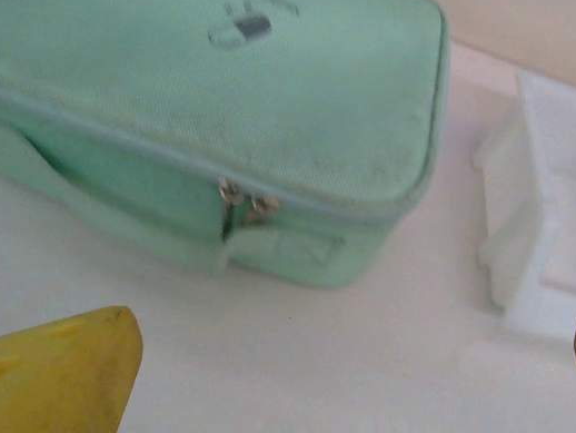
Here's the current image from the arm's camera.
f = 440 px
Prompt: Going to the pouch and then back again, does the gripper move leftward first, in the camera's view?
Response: yes

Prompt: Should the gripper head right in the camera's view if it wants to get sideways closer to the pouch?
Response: no

